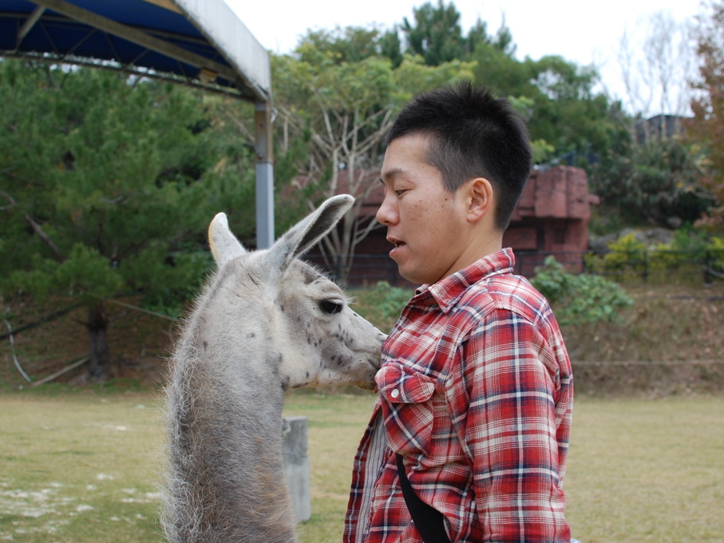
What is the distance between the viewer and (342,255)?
18.9 meters

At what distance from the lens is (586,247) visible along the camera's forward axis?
2579cm

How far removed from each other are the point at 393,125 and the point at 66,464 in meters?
6.33

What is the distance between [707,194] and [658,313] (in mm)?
12281

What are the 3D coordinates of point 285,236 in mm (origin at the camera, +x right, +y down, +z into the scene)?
(-222, -100, 2132)

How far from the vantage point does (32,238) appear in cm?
1419

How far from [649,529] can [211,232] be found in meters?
4.40

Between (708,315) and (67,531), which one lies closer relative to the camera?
(67,531)

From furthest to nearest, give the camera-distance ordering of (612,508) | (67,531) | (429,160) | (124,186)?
(124,186) > (612,508) > (67,531) > (429,160)

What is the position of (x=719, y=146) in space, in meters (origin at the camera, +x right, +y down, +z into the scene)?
(8.56, -2.99, 17.93)

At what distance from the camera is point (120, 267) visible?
13.8m

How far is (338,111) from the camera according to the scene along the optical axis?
2372 centimetres

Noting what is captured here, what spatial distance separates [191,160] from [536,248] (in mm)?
12671

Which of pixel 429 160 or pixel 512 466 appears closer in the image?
pixel 512 466

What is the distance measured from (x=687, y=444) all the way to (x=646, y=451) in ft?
2.58

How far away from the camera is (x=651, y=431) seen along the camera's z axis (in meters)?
10.3

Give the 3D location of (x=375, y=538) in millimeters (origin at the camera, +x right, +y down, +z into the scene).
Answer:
(29, 568, 1575)

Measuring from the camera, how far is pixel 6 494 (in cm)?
565

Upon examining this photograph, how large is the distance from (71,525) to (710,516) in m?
4.76

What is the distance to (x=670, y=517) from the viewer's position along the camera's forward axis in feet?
18.9

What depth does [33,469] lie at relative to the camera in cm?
670

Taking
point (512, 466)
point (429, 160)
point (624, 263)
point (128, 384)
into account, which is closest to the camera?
point (512, 466)

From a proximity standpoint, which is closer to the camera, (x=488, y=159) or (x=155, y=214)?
(x=488, y=159)
